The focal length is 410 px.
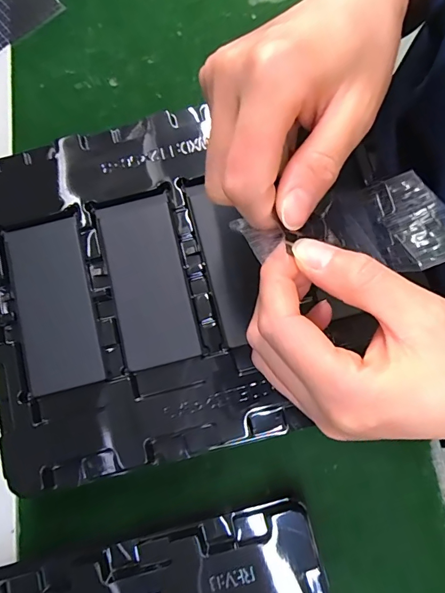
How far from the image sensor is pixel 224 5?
0.37m

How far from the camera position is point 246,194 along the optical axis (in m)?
0.16

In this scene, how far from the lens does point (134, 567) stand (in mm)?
255

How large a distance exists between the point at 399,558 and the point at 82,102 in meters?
0.43

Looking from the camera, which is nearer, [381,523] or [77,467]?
[77,467]

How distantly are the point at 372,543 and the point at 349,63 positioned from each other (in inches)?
11.21

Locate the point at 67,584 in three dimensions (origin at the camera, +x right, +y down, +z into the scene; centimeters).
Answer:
(-9.5, 17.7, 25.4)

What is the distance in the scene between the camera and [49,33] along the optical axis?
0.38m

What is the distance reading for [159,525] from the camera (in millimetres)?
277

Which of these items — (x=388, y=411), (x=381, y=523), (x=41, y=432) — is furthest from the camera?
(x=381, y=523)

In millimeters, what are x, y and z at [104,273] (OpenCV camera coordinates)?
(-77, -15, 270)

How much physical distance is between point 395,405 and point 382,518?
174 mm

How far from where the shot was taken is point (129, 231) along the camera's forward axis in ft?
0.89

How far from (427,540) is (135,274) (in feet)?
0.85

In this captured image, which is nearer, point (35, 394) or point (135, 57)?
point (35, 394)

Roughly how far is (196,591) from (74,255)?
22.1cm

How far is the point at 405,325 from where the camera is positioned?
0.518 feet

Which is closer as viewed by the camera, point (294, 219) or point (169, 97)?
point (294, 219)

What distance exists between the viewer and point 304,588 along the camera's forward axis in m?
0.25

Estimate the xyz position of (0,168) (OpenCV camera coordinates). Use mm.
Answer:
(-148, -86, 276)

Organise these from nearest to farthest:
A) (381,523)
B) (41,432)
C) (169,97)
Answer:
(41,432) < (381,523) < (169,97)

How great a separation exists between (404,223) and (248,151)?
9.9cm

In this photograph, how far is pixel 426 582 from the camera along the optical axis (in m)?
0.27
